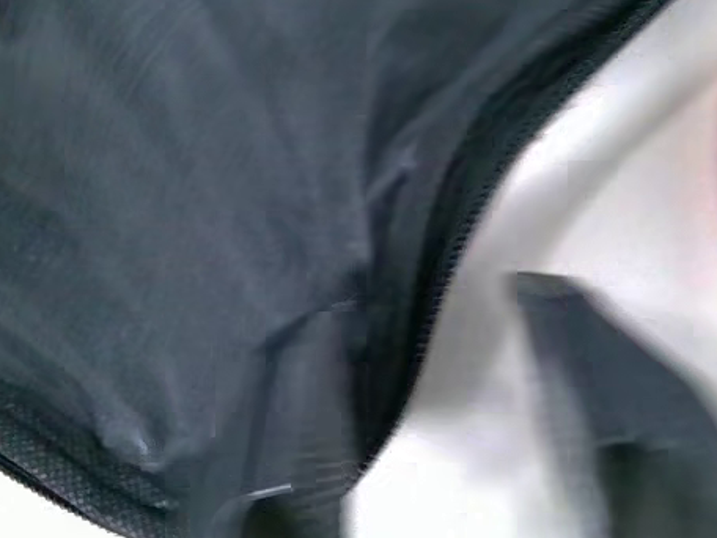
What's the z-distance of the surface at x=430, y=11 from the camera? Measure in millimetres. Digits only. 103
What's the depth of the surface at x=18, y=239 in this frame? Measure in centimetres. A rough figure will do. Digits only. 13
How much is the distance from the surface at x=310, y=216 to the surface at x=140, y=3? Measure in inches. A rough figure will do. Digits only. 2
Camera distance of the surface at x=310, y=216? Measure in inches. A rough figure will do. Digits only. 4
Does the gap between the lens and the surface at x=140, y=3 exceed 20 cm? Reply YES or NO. NO
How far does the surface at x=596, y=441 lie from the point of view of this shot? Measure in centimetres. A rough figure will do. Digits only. 6
